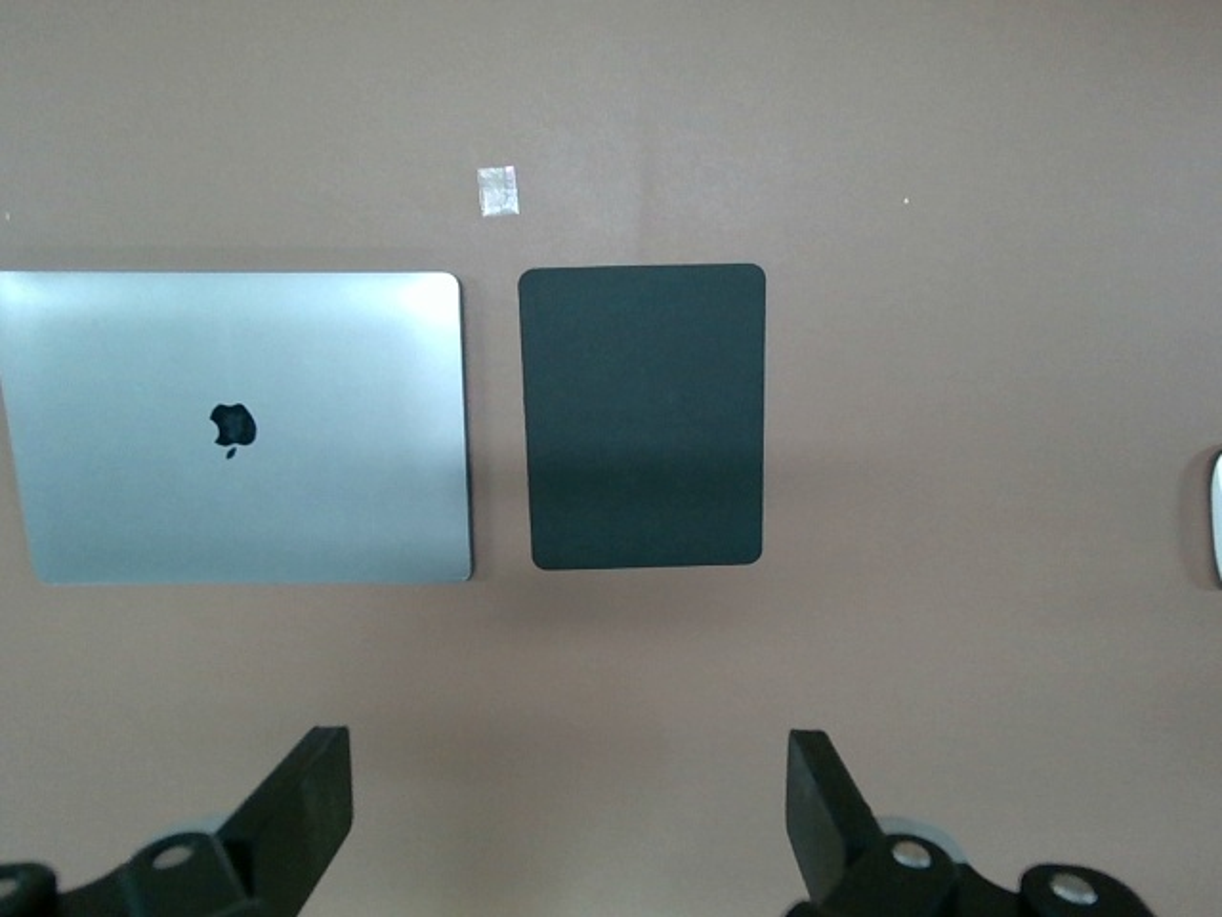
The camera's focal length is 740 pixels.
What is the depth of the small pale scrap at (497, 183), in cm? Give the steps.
Actual span ≈ 3.0 cm
Edges: (496, 166), (500, 214)
Span in pixels = √((500 − 496)² + (214 − 166)²) = 48 px
Distance = focal length × actual span / span in pixels = 740 × 3.0 / 48 = 46.2 cm
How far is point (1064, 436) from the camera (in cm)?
51.5
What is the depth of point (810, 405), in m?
0.507
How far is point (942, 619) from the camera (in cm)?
54.2
